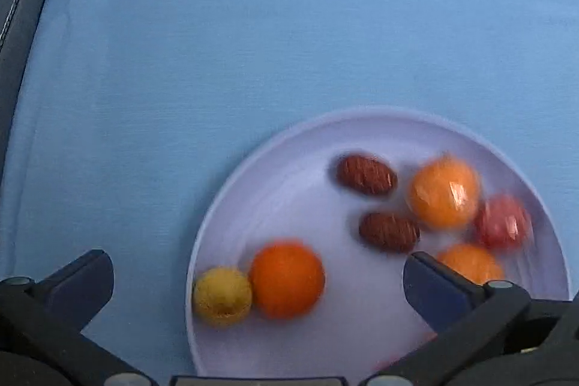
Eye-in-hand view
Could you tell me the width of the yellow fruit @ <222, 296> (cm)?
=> 2.7
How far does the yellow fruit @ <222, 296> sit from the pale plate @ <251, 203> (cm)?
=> 5.2
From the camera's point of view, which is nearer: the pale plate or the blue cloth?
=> pale plate
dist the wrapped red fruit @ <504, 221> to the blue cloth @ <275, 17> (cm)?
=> 19.9
